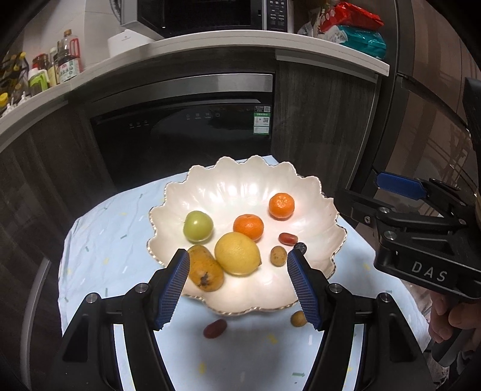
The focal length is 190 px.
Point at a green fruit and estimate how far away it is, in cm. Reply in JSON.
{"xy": [197, 226], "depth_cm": 26.3}
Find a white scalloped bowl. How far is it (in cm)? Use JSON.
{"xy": [226, 190], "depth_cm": 35.0}
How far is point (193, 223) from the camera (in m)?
0.263
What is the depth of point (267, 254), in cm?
27.0
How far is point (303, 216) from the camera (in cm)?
30.8
